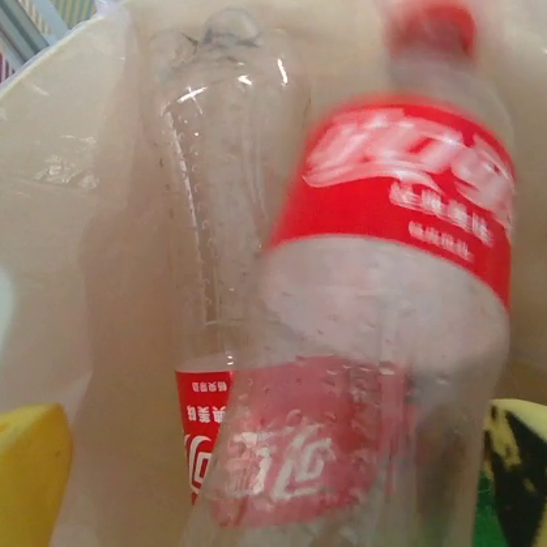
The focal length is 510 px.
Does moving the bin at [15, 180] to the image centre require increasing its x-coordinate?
Yes.
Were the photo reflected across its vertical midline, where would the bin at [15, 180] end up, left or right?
Right.
